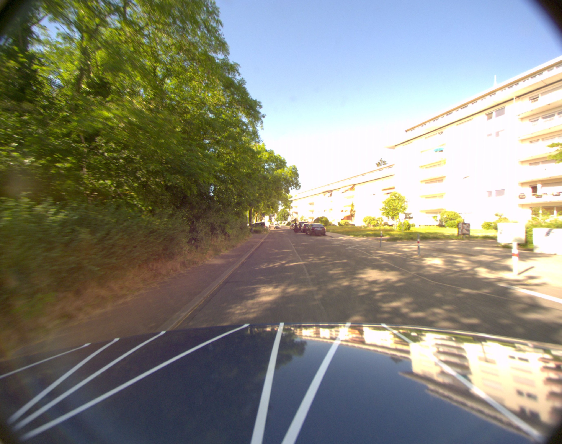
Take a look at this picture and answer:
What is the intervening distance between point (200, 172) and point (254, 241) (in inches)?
503

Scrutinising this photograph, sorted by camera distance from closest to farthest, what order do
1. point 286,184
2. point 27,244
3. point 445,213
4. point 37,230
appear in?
point 27,244 < point 37,230 < point 286,184 < point 445,213

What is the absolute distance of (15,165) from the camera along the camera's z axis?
14.1 feet

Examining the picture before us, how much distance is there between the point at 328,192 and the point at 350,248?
55047 millimetres

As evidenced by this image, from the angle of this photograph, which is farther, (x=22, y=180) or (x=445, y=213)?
(x=445, y=213)

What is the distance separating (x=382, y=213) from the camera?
1586 inches

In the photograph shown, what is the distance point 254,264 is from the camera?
8.12 metres

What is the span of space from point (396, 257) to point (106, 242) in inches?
441

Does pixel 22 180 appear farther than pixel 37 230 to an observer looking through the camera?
Yes

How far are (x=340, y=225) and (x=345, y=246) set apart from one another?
130 feet

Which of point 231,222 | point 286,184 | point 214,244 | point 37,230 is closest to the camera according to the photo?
point 37,230

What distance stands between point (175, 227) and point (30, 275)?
3.72 metres

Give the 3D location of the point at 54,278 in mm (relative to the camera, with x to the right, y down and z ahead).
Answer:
(-3549, 840, 3081)

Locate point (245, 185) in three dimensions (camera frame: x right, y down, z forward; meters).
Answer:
(-2.01, -2.07, 10.67)

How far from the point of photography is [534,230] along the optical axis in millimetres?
9711

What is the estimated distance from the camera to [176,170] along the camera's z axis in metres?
4.55

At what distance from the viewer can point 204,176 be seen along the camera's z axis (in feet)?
16.8

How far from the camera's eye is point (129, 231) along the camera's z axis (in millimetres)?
4332

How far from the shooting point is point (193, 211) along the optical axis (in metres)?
11.6

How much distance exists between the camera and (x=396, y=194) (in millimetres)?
39159

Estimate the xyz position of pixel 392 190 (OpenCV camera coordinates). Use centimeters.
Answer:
(2477, -767, 4432)

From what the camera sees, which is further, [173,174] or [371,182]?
[371,182]

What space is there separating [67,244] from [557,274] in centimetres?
1294
